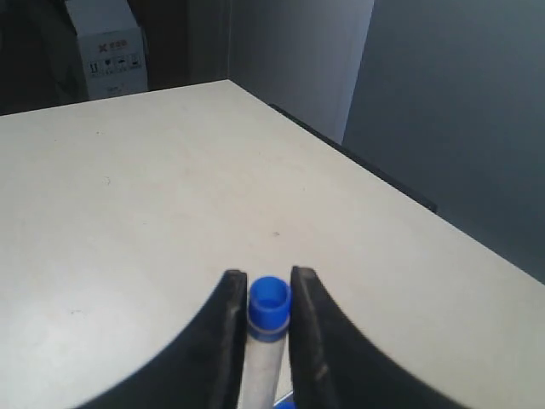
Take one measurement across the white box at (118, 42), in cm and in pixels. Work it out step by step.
True span ≈ 19.2 cm
Opposite edges: (80, 52), (142, 37)
Span in pixels = √((142 - 80)² + (52 - 37)²) = 64 px
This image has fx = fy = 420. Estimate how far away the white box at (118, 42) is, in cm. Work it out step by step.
Distance from the camera = focal length · true span / span in pixels = 420 · 19.2 / 64 = 126.0 cm
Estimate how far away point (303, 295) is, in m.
0.099
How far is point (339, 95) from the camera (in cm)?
104.6
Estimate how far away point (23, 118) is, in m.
0.598
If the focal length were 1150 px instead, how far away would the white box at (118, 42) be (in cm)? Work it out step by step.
Distance from the camera = focal length · true span / span in pixels = 1150 · 19.2 / 64 = 345.0 cm
